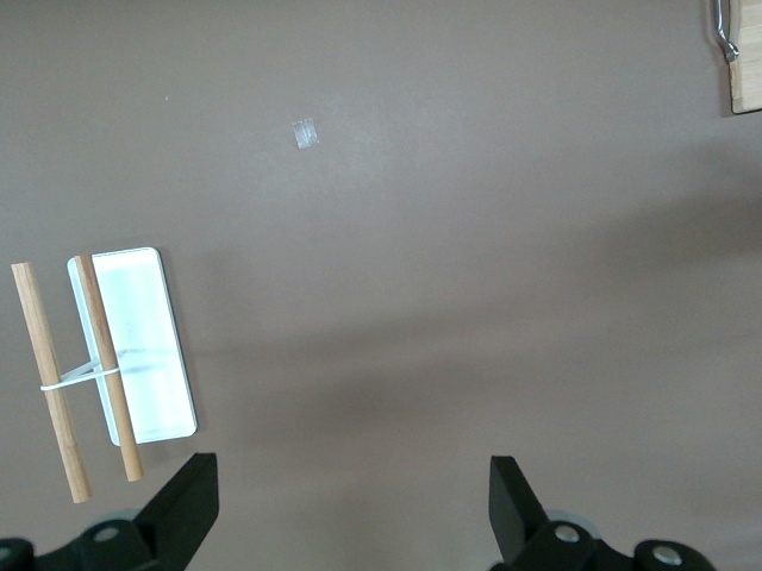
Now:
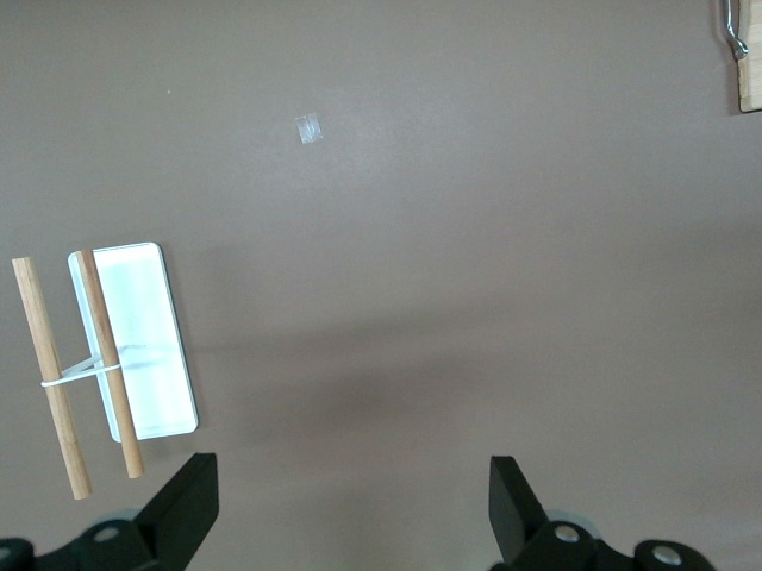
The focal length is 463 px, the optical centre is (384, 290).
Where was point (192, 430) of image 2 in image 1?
[191, 433]
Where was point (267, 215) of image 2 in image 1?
[264, 219]
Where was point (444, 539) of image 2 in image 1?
[443, 541]
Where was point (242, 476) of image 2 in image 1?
[241, 479]
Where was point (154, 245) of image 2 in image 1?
[152, 250]
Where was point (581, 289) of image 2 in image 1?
[577, 290]
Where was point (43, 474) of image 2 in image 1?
[43, 478]
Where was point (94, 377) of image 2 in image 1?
[93, 381]
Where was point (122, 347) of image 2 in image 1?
[120, 352]
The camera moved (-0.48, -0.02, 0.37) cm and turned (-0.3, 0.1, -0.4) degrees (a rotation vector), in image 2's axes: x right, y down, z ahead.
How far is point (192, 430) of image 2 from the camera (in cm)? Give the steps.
In image 1: (191, 433)
Lens distortion: small
With the camera's turn undone = (191, 433) rotated by (0.3, -0.1, 0.4) degrees = (189, 429)
Disparity in x = 189 - 192 = -3 px, too small to triangulate
Estimated depth ≈ 57.5 cm
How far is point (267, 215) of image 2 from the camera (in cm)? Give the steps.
In image 1: (264, 219)
Lens distortion: small
With the camera's turn undone = (264, 219) rotated by (0.3, -0.1, 0.4) degrees = (264, 216)
Disparity in x = 264 - 267 = -3 px, too small to triangulate
Estimated depth ≈ 54.0 cm
